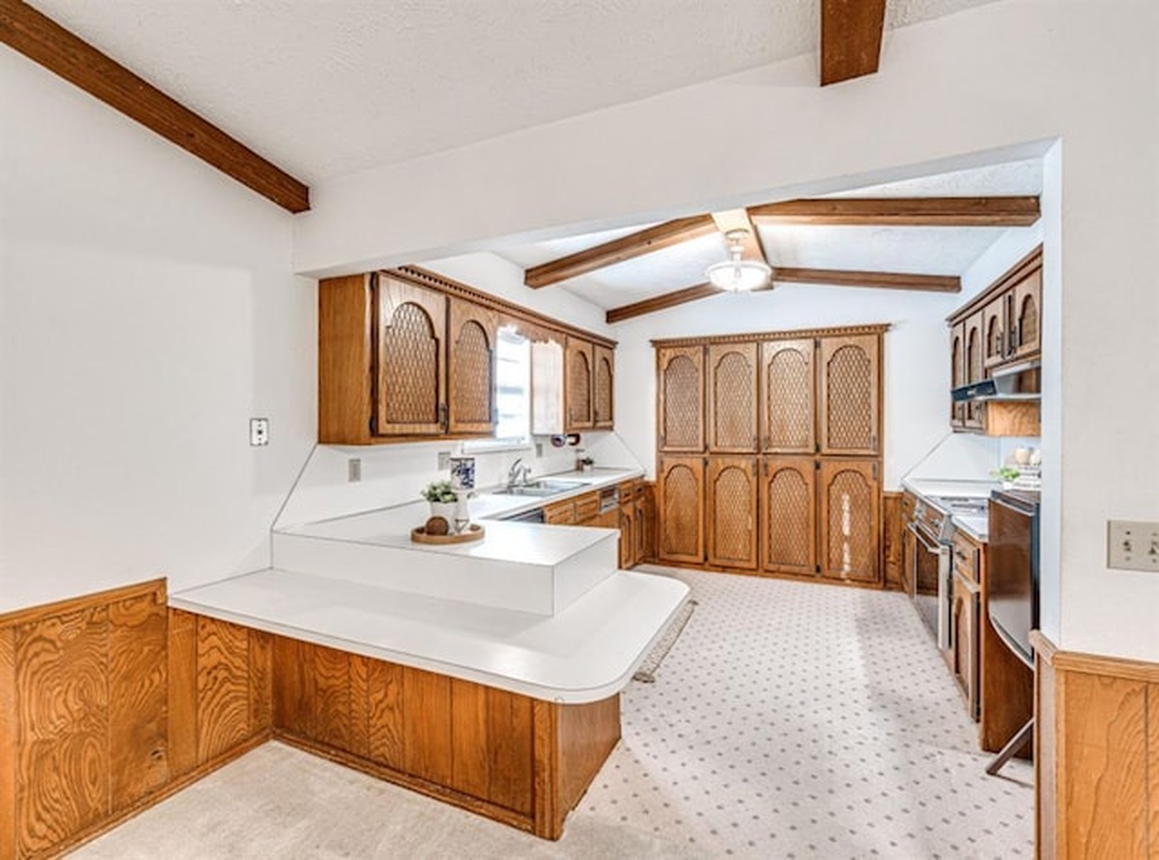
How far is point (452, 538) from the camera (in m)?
2.33
